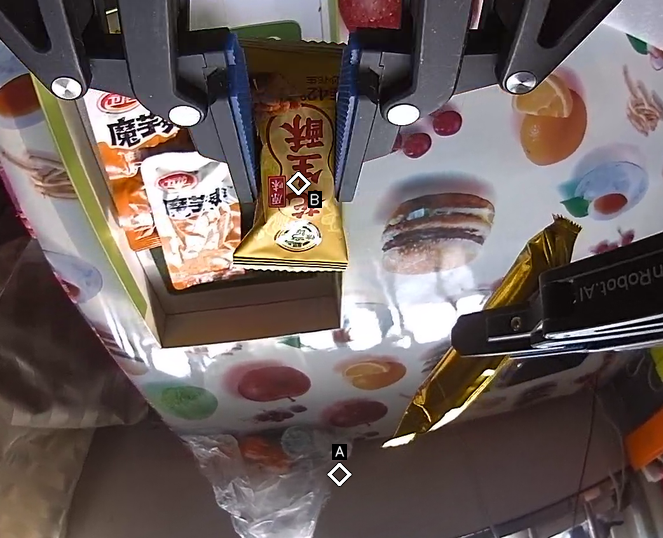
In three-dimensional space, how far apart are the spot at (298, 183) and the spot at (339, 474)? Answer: about 24.1 inches
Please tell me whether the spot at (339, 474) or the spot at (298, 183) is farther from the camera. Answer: the spot at (339, 474)
